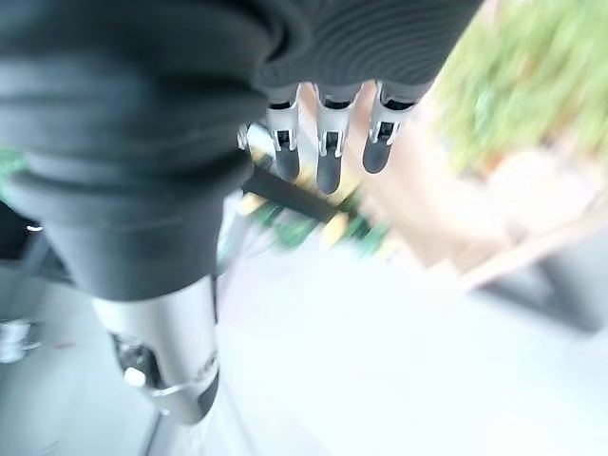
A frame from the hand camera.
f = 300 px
> What's the range from the camera to the point at (389, 419)? [millimetres] Roughly is fine. Write numbers in words.
six hundred thirteen millimetres
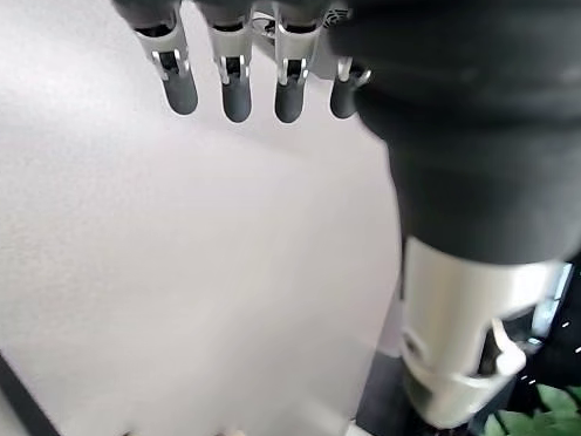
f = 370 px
> What's the range from the camera to the point at (385, 65)? [millimetres] Roughly is fine. Write numbers in words.
sixty-four millimetres
